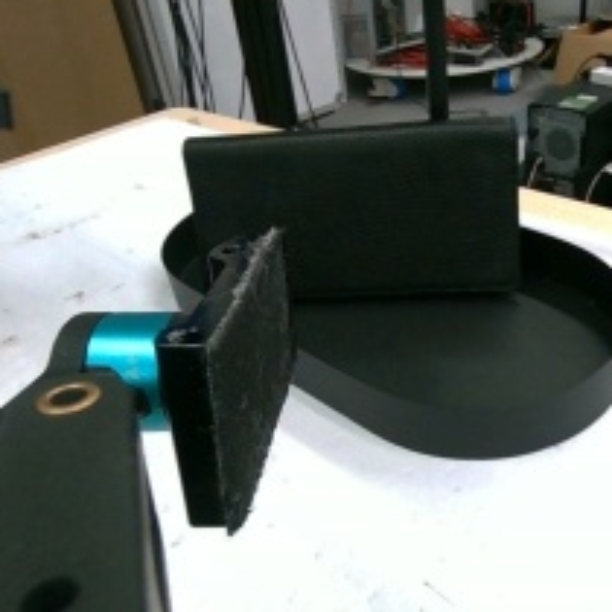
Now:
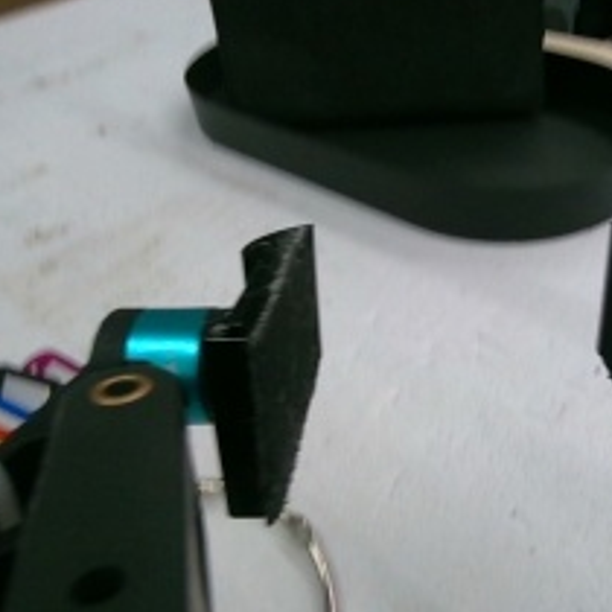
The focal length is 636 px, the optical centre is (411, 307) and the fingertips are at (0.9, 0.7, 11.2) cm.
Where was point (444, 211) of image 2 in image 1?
[402, 424]
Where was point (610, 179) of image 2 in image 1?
[585, 388]
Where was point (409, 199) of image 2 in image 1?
[366, 407]
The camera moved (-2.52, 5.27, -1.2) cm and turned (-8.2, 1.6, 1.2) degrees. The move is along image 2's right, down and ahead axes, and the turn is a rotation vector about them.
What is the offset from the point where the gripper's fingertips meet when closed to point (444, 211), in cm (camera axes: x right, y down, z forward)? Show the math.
Match in image 1: (402, 424)
Lens distortion: small
Corrected for the turn = (402, 424) rotated by (8.2, -1.6, -1.2) degrees = (386, 332)
Parallax in y = 332 - 211 = 121 px
Pixels from centre = 332 - 307 = 25 px
Depth = (focal length * move down - pixels from centre * move ahead) / parallax = (636 * 5.27 - 25 * (-1.2)) / 121 = (3351.72 - (-30)) / 121 = 3381.72 / 121 = 27.9 cm
Right of the camera = (x - centre x) * depth / focal length = (444 - 411) * 27.9 / 636 = 1.4 cm
Down from the camera = (y - centre y) * depth / focal length = (211 - 307) * 27.9 / 636 = -4.2 cm
From the fingertips = (right, down, depth) - fingertips = (1.4, -4.2, 27.9) - (0.9, 0.7, 11.2) = (0.5, -4.9, 16.7) cm
If I closed now, would that point be between the fingertips? no
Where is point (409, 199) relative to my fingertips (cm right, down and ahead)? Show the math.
Match in image 1: (366, 407)
Lens distortion: small
Corrected for the turn = (366, 407) rotated by (8.2, -1.6, -1.2) degrees = (350, 316)
Parallax in y = 316 - 199 = 117 px
Pixels from centre = 316 - 307 = 9 px
Depth = (focal length * move down - pixels from centre * move ahead) / parallax = (636 * 5.27 - 9 * (-1.2)) / 117 = (3351.72 - (-10.8)) / 117 = 3362.52 / 117 = 28.7 cm
Right of the camera = (x - centre x) * depth / focal length = (409 - 411) * 28.7 / 636 = -0.1 cm
Down from the camera = (y - centre y) * depth / focal length = (199 - 307) * 28.7 / 636 = -4.9 cm
From the fingertips = (right, down, depth) - fingertips = (-0.1, -4.9, 28.7) - (0.9, 0.7, 11.2) = (-1.0, -5.6, 17.5) cm
If I closed now, would that point be between the fingertips? no
